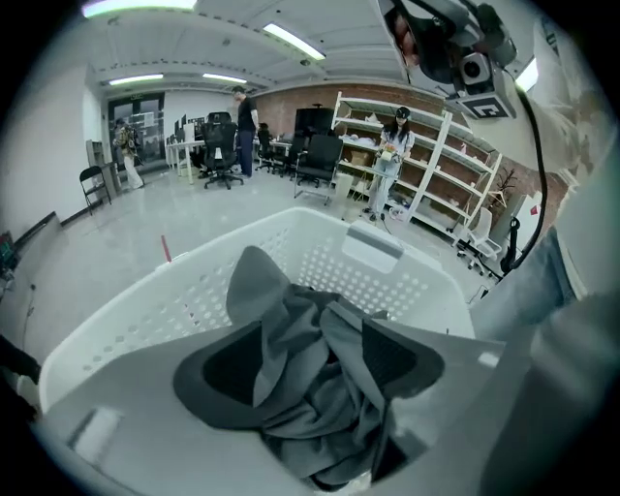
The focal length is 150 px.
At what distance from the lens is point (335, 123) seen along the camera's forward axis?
2373mm

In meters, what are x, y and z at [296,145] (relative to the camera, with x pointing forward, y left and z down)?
(3.102, 0.365, -2.517)

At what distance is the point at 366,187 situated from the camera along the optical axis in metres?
2.612

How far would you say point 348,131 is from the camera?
8.805 feet

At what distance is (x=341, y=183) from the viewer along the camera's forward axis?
2.511 meters

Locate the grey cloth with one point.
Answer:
[257, 282]

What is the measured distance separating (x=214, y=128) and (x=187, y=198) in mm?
1055

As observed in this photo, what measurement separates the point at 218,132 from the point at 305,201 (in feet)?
5.389

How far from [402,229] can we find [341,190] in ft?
4.208

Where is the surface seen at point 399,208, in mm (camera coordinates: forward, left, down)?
(2250, -1510, -698)

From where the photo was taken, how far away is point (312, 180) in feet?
10.448

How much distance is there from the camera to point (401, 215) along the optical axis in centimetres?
221.5

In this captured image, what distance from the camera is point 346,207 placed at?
88.23 inches

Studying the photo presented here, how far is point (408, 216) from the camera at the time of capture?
2.214 metres
